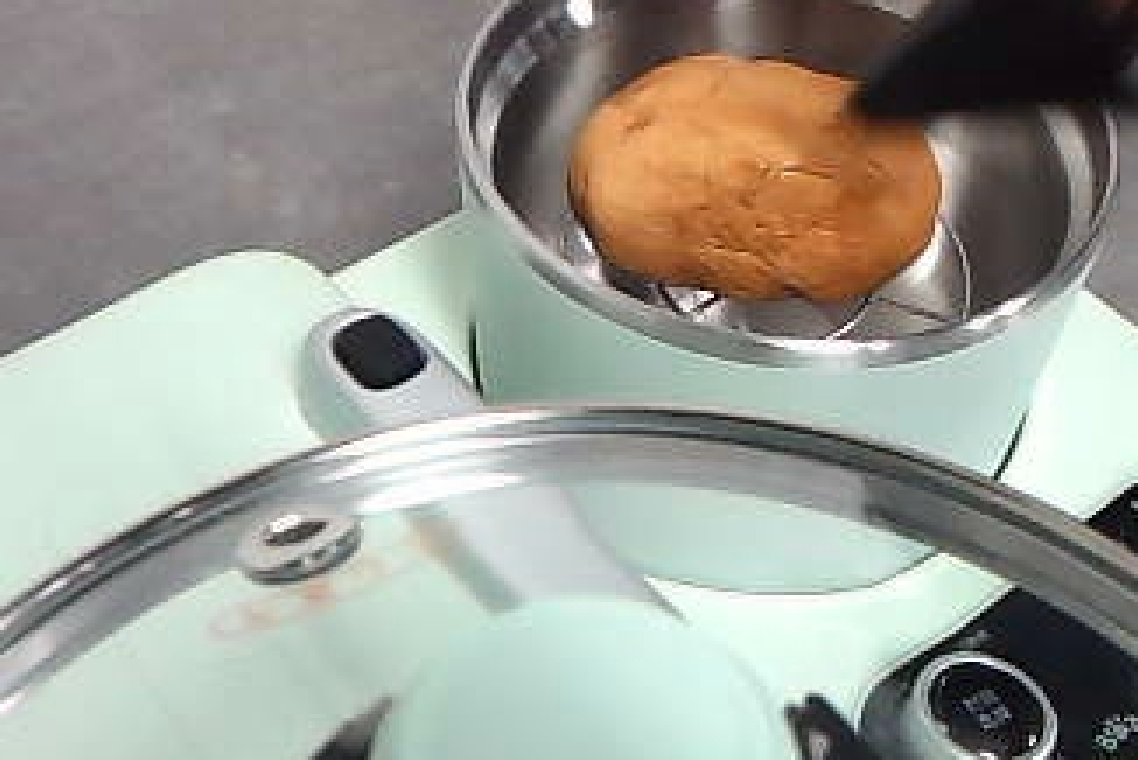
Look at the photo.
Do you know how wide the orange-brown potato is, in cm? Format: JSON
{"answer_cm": 8.8}

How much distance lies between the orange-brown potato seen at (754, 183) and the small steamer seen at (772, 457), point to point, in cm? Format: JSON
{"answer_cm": 20.0}

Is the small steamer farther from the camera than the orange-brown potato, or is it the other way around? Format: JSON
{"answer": "orange-brown potato"}

